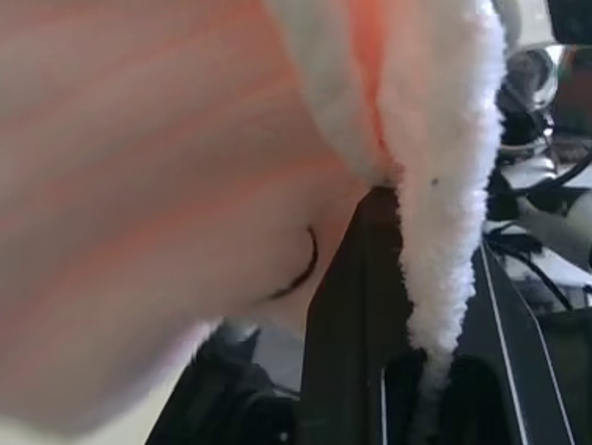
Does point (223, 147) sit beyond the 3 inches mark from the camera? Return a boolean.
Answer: True
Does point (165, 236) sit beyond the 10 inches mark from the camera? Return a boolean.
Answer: False
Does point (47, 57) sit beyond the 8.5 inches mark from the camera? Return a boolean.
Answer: False
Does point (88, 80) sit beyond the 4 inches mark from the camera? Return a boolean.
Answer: True
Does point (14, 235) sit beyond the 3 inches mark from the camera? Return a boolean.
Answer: True
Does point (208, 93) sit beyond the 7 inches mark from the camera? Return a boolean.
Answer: False
